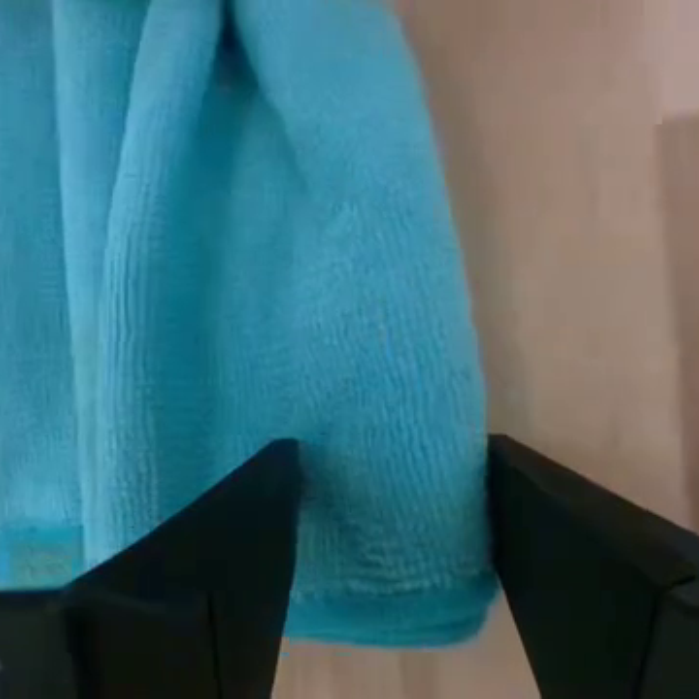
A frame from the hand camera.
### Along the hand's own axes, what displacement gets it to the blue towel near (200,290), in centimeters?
3.5 cm left, 2.5 cm up, 2.4 cm forward

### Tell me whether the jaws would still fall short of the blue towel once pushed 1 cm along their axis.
yes

